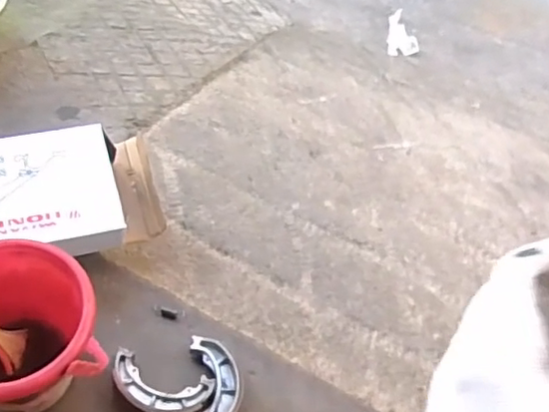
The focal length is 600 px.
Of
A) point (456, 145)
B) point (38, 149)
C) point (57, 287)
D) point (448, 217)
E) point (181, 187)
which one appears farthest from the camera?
point (456, 145)

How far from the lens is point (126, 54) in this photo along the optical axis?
42.10 inches

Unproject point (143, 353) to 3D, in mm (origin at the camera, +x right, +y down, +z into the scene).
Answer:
(-143, 161, 644)

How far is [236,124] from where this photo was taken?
989 millimetres

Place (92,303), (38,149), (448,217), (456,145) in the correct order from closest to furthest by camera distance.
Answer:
(92,303), (38,149), (448,217), (456,145)

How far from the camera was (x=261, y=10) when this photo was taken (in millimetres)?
1475

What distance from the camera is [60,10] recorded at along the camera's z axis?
1.138 m

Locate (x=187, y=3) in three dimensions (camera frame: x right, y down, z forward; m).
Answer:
(-0.198, -0.458, 1.340)

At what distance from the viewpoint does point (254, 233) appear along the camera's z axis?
32.15 inches

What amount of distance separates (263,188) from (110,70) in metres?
0.359

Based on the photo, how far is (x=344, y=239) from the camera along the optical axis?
853 millimetres

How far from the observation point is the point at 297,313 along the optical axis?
0.737 m

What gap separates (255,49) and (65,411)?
85.2cm

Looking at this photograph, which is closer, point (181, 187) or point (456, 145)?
point (181, 187)

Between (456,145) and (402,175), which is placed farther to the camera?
(456,145)

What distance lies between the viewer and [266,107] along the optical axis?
105.8 cm

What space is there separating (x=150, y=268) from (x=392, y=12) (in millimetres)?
1194

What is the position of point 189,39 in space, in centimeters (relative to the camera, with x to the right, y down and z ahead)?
(-16.9, -32.8, 117.0)

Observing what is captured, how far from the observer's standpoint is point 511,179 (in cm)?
110.1

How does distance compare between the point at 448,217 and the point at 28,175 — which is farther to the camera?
the point at 448,217

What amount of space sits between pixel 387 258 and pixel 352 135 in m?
0.300

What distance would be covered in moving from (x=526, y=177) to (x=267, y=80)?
48.6 centimetres

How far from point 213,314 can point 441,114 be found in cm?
73.5
